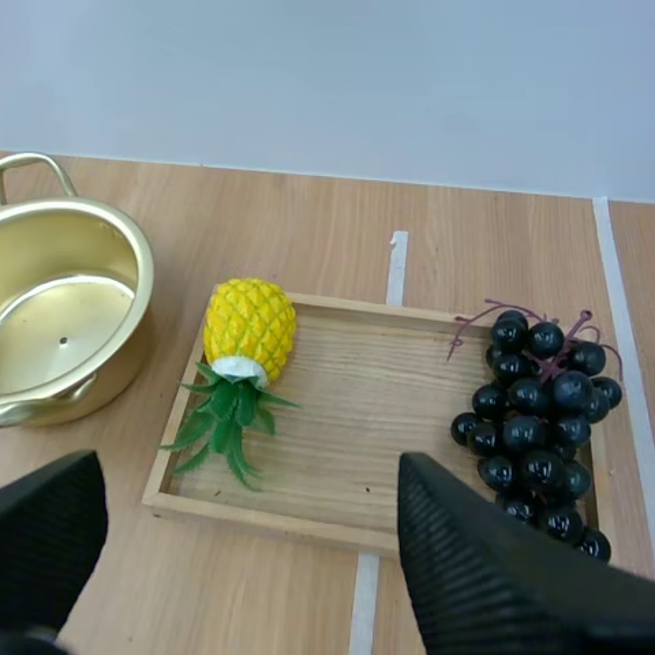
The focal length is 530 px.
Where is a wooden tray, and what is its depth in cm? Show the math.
Position in the image: (378, 392)
Opposite edges: (311, 539), (352, 302)
Apparent span = √((352 − 311)² + (539 − 302)²) = 241 px
True span ≈ 15.8 cm
Depth = focal length × true span / apparent span = 530 × 15.8 / 241 = 34.7 cm
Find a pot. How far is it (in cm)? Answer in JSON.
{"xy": [17, 319], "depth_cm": 39.7}
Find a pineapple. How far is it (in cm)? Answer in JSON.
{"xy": [250, 314], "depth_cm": 32.0}
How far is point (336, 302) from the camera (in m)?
0.374
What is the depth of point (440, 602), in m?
0.088
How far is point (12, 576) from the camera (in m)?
0.083
